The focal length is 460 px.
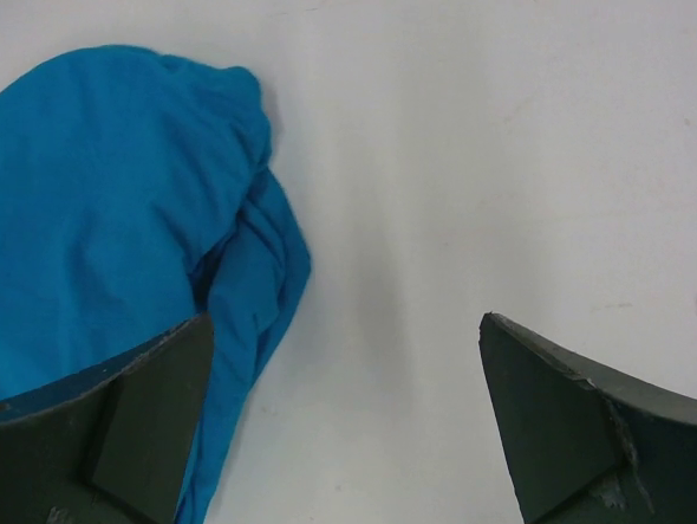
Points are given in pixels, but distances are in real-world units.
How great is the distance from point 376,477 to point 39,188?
0.859 feet

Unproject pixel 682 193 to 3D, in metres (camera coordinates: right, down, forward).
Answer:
(0.199, -0.041, 0.273)

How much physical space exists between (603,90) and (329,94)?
0.559 feet

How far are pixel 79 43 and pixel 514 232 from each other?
316 mm

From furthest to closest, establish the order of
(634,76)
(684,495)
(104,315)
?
(634,76) → (104,315) → (684,495)

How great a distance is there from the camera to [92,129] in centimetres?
28.8

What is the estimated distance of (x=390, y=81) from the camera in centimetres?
29.6

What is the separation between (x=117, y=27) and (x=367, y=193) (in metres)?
0.21

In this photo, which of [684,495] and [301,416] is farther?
[301,416]

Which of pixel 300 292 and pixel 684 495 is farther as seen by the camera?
pixel 300 292

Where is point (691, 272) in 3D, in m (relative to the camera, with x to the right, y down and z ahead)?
(0.202, 0.006, 0.268)

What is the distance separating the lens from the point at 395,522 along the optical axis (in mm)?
266

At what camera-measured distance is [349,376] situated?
0.909ft

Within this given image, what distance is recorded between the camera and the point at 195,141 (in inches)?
10.38

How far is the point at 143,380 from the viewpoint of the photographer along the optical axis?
9.9cm

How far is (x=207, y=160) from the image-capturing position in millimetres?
259

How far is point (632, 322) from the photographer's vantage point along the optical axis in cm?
26.7

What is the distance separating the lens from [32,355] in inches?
9.42

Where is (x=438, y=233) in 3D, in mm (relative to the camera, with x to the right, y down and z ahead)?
(55, -17, 282)

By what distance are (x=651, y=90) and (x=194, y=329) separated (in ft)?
0.99

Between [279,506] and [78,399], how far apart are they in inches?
8.97

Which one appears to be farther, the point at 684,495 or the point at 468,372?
the point at 468,372

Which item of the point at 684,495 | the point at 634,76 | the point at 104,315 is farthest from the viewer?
the point at 634,76
